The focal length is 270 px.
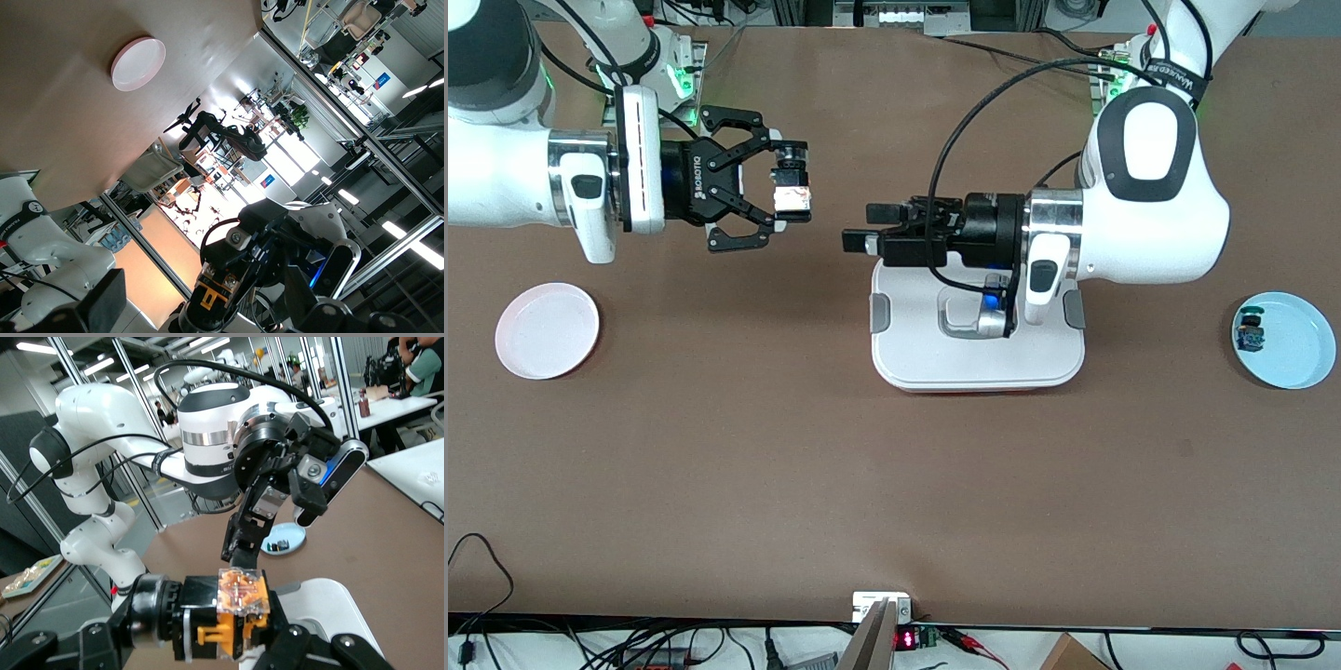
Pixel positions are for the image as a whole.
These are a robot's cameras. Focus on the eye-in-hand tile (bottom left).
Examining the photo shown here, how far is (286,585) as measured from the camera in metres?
0.62

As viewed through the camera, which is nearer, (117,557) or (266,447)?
(266,447)

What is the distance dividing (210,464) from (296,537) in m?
0.73

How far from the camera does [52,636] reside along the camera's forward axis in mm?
107

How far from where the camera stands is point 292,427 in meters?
0.26

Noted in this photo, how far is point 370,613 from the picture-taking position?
645mm

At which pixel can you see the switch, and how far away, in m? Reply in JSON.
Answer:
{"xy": [242, 601], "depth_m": 0.122}

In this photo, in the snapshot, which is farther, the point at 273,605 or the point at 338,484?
the point at 338,484

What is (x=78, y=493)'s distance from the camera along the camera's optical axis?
622 mm

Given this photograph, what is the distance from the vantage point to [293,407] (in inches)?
12.09

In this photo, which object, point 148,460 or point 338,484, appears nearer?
point 338,484

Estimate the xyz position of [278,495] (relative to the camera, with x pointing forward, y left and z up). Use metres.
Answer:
(0.297, -0.061, 0.010)

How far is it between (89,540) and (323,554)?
2.347 ft

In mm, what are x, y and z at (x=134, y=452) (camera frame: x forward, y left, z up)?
(464, 155, 89)

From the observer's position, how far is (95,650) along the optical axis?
0.327 ft

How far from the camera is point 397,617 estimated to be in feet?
2.02

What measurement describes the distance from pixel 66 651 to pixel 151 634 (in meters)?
0.03

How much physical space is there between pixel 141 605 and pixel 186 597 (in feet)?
0.07
